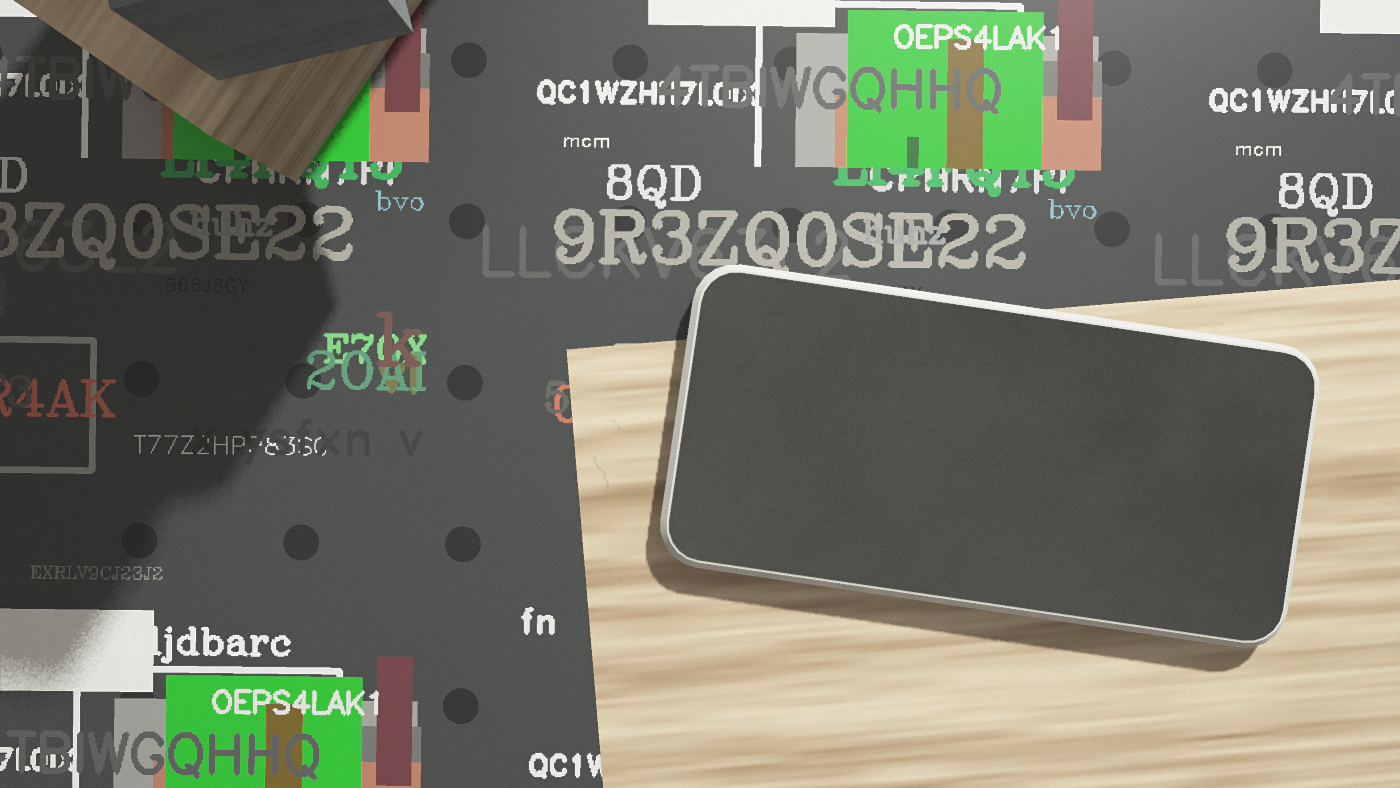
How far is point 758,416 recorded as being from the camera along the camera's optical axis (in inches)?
10.12

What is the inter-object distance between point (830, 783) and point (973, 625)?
5.1cm

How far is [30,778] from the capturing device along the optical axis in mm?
265

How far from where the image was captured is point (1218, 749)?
26.5cm

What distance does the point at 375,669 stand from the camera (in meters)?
0.265

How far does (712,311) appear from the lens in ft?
0.844

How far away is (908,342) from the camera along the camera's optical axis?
25.7cm

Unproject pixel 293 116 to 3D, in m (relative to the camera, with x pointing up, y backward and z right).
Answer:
(0.061, -0.244, -0.089)

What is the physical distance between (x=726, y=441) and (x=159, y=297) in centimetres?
13.9

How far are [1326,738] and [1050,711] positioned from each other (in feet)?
0.217

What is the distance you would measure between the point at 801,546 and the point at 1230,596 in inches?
3.93

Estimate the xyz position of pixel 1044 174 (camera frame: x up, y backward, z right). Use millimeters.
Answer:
(52, -266, 82)

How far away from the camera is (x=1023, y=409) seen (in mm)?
257

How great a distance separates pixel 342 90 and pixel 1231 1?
0.693ft

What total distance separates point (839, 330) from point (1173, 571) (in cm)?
9.5

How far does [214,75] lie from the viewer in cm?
21.4

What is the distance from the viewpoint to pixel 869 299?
25.7 centimetres

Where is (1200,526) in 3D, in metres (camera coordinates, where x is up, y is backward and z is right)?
(-0.031, -0.257, 0.116)
